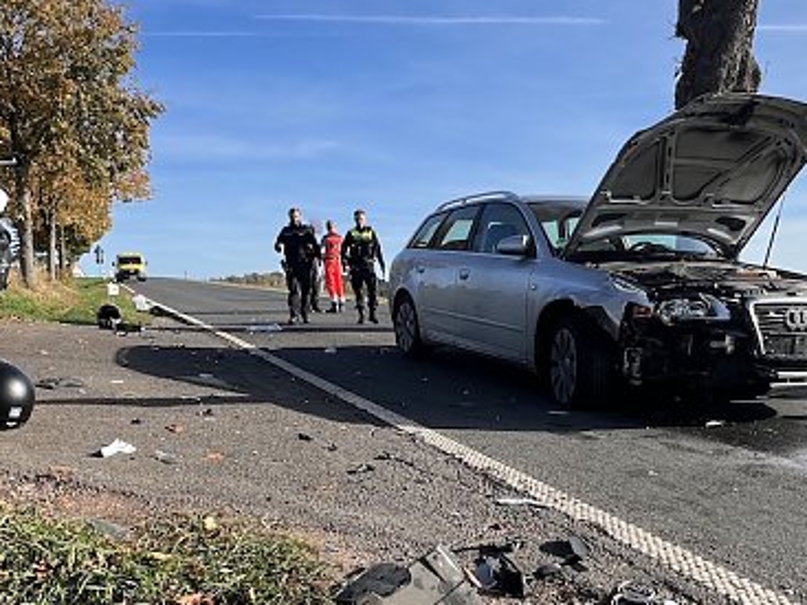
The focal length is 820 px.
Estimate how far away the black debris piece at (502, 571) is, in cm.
252.4
